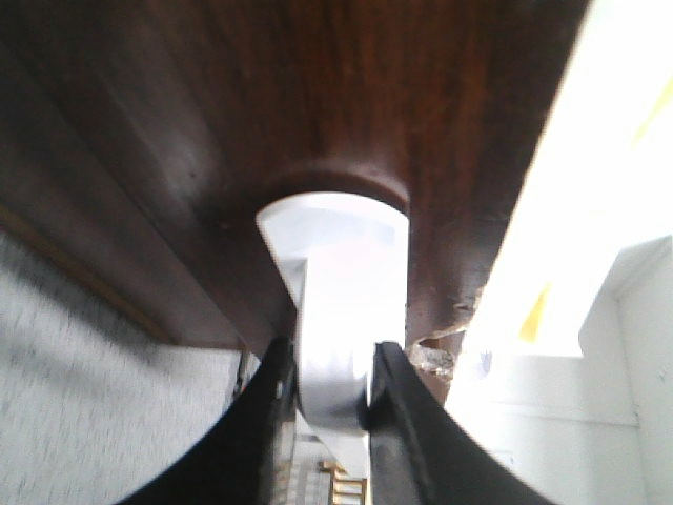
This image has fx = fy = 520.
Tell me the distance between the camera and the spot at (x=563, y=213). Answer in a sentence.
The spot at (x=563, y=213) sits about 19.3 cm away.

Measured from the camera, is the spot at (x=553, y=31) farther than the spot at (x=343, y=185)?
no

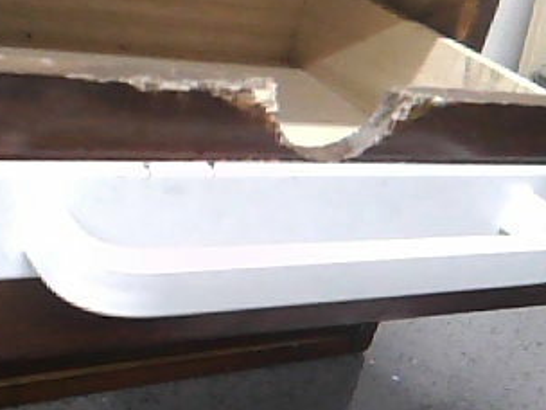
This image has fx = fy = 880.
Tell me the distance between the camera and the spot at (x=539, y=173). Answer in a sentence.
The spot at (x=539, y=173) sits about 29.0 cm away.

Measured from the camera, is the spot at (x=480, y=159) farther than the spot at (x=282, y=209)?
yes

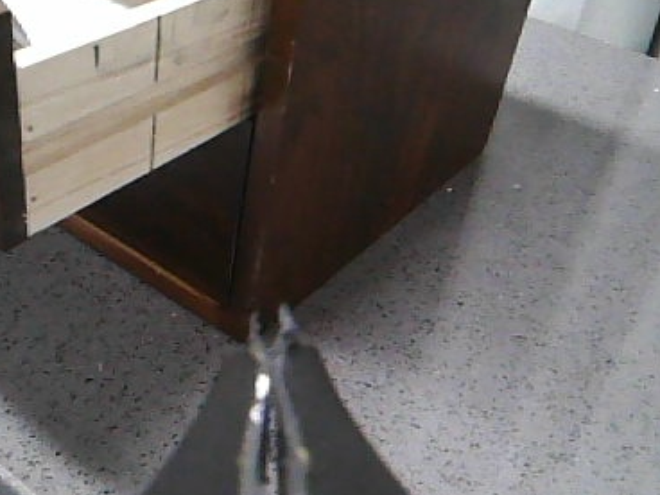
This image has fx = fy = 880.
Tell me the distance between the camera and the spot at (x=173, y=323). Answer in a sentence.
The spot at (x=173, y=323) sits about 41.6 cm away.

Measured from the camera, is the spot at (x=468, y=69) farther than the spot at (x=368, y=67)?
yes

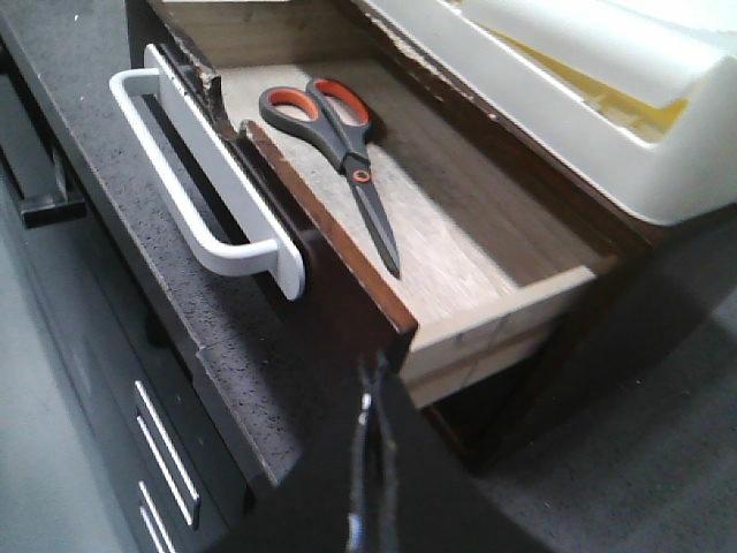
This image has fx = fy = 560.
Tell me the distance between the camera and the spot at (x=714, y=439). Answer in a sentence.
The spot at (x=714, y=439) sits about 45.2 cm away.

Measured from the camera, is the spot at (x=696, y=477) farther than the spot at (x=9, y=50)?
no

